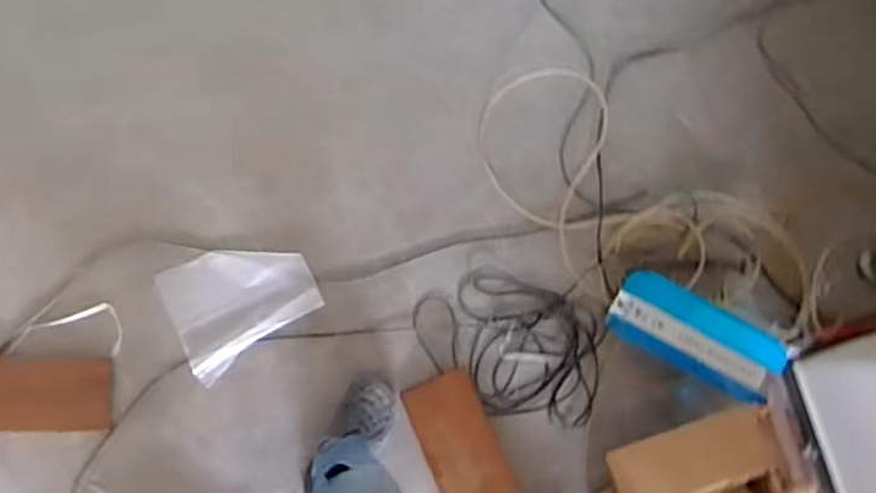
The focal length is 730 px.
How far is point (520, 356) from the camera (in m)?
1.571
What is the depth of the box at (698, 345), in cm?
152.3
